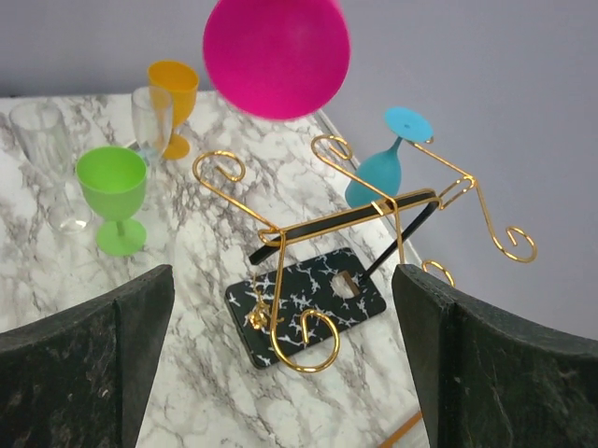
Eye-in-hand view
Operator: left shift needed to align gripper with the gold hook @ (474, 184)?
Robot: no
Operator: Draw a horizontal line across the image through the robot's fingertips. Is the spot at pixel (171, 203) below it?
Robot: no
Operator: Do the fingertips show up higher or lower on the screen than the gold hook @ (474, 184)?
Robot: lower
